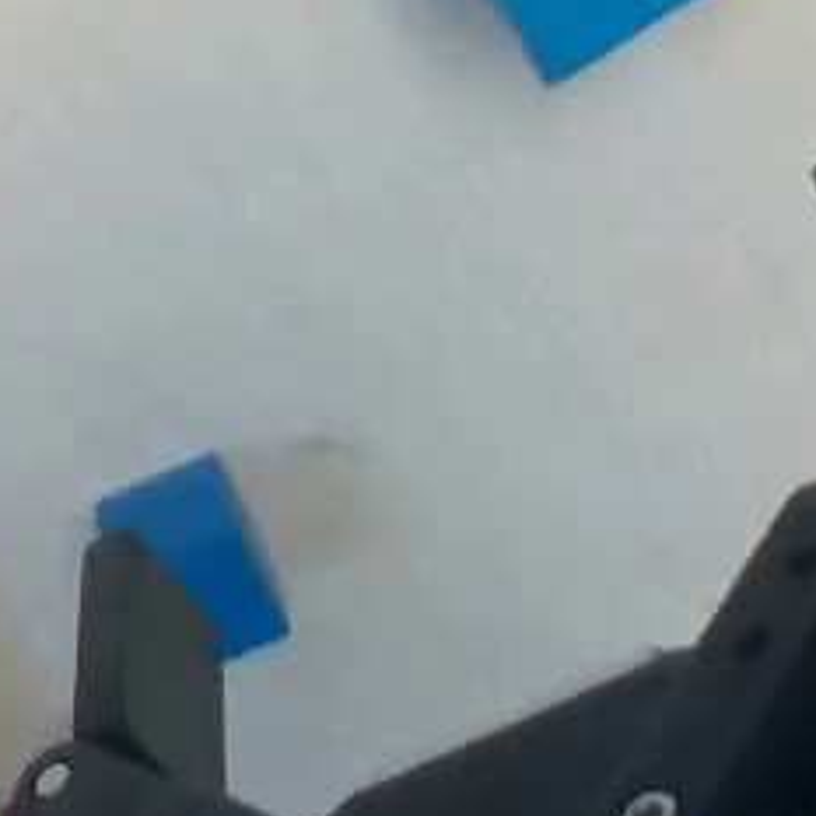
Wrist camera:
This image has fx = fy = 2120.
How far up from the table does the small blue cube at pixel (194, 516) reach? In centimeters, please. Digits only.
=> 3.3
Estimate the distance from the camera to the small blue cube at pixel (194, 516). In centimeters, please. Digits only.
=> 41.7
